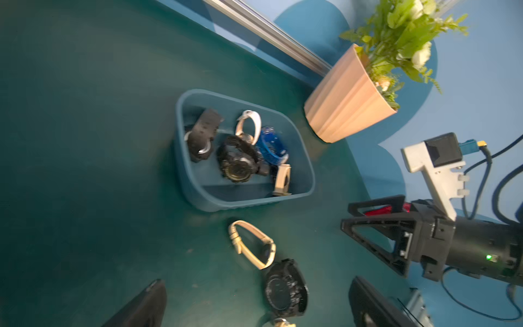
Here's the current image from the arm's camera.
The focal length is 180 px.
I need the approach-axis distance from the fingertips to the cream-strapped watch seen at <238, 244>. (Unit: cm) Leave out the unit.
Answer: 12
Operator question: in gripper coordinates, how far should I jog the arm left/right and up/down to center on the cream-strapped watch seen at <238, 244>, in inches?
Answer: 1 to the left and 5 down
